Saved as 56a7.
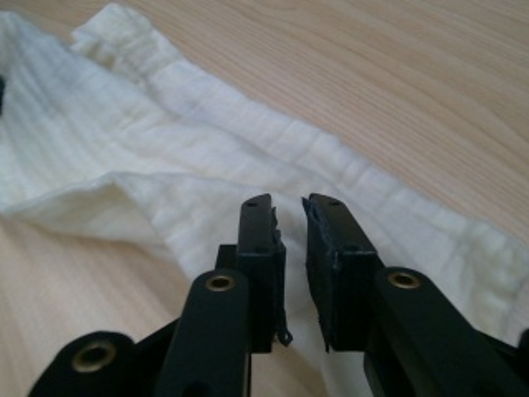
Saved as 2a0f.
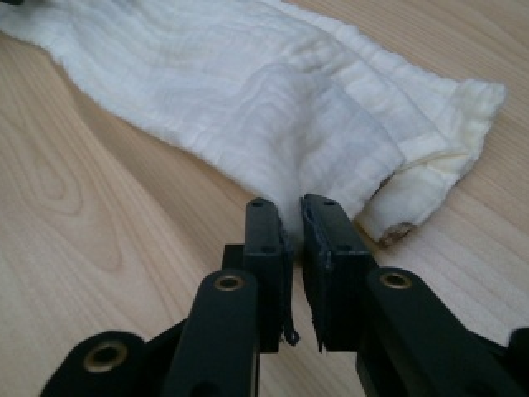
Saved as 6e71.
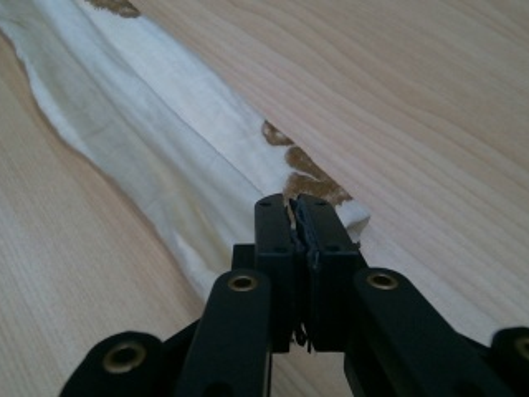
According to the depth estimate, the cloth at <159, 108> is 180mm from the camera.
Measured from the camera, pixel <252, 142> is 167mm away.
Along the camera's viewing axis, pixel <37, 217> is 158mm out.
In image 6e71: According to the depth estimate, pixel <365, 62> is 211mm from the camera.
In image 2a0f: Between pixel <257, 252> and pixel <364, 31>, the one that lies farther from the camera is pixel <364, 31>.
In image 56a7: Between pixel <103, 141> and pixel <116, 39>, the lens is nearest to pixel <103, 141>.
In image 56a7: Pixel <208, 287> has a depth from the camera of 67mm.
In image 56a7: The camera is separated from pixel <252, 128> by 180mm.
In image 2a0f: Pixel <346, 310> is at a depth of 76mm.
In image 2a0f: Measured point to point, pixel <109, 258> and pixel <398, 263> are 119mm apart.
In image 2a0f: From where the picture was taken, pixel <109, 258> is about 151mm away.
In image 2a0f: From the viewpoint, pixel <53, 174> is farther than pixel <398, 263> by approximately 33mm.
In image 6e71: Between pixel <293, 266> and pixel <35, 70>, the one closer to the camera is pixel <293, 266>.
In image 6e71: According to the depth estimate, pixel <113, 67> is 198mm from the camera.
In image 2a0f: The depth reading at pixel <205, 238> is 153mm.
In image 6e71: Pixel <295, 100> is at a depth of 195mm.
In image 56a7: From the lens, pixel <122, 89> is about 187mm away.
